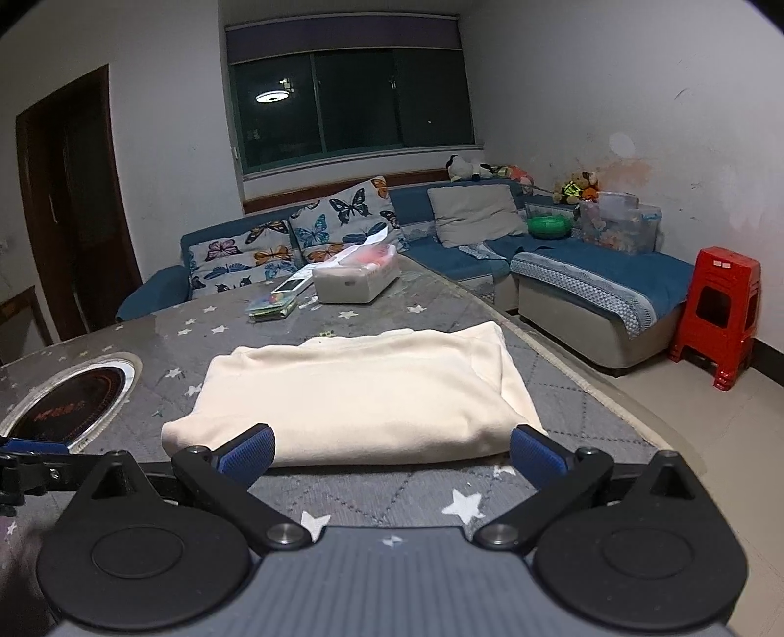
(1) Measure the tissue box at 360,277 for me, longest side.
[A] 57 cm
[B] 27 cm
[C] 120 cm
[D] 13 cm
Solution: [D]
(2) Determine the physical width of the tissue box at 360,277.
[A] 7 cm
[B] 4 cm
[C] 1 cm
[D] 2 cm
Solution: [A]
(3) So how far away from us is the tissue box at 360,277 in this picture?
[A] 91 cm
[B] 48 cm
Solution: [B]
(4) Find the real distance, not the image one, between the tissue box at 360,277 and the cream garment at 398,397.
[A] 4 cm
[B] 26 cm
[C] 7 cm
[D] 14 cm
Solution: [B]
